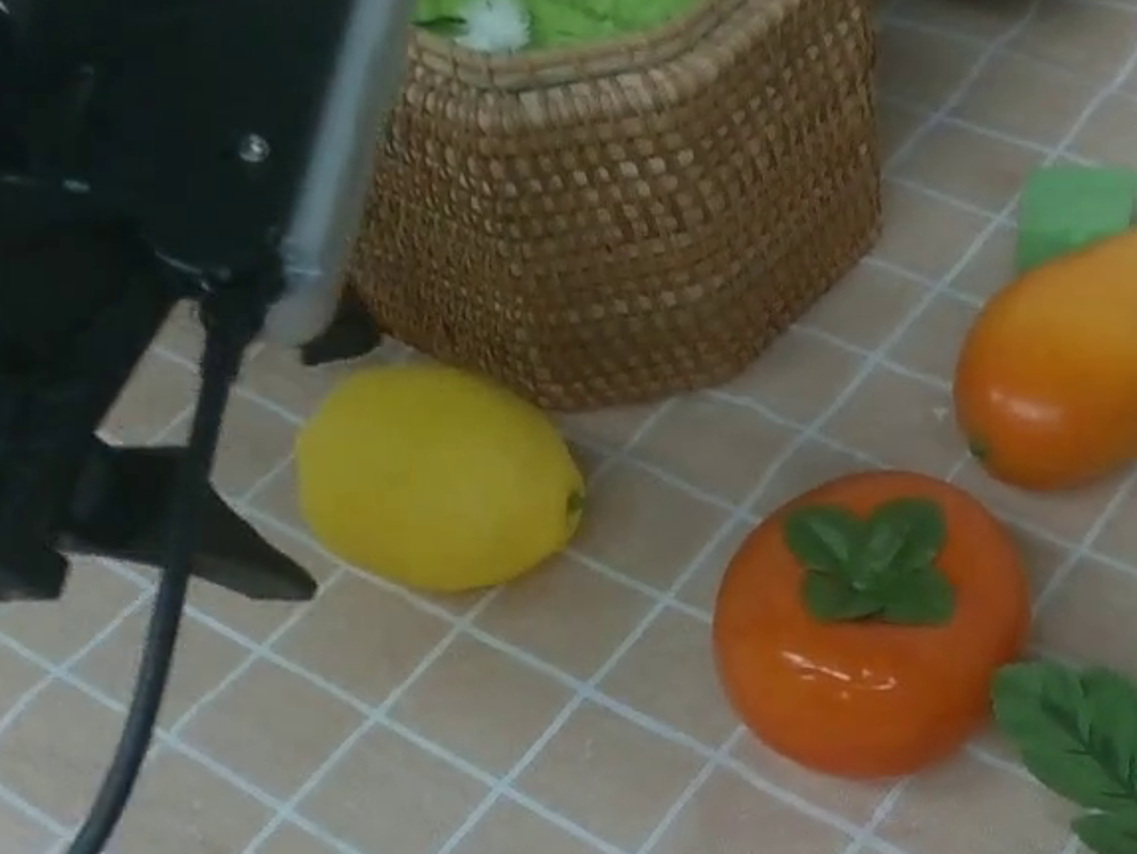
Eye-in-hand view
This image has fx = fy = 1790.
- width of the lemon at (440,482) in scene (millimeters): 85
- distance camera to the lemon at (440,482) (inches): 20.2
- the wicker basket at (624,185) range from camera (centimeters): 50.8
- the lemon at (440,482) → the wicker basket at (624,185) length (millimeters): 99
